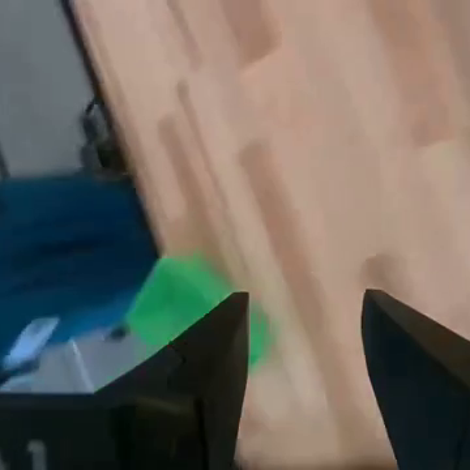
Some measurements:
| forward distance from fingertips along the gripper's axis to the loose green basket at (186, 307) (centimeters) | 35 |
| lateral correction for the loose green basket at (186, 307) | left |
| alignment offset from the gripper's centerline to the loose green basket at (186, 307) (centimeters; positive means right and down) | -11, 20 |
